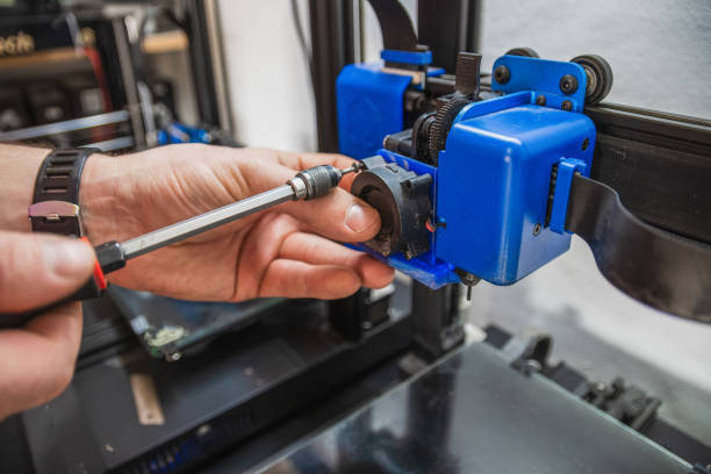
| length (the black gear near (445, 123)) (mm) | 35 |
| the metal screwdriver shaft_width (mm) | 7 |
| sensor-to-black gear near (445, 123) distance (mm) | 329 |
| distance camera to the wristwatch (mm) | 390 |
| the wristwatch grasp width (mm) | 24 |
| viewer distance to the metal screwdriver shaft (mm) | 324 |
